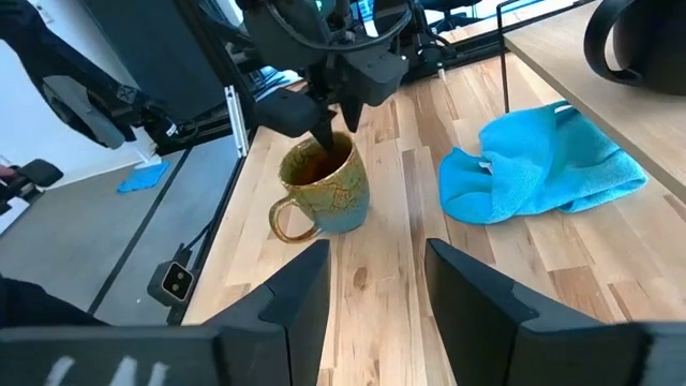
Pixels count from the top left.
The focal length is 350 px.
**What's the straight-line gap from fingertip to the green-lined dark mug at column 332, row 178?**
around 0.279 m

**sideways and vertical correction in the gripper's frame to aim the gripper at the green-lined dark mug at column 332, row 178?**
0.030 m to the left, then 0.064 m down

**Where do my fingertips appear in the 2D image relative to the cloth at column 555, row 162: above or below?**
below

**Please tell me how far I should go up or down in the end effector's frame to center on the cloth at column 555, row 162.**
0.054 m down

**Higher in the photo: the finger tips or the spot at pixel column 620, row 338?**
the finger tips

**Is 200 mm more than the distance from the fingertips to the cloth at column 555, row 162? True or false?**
false

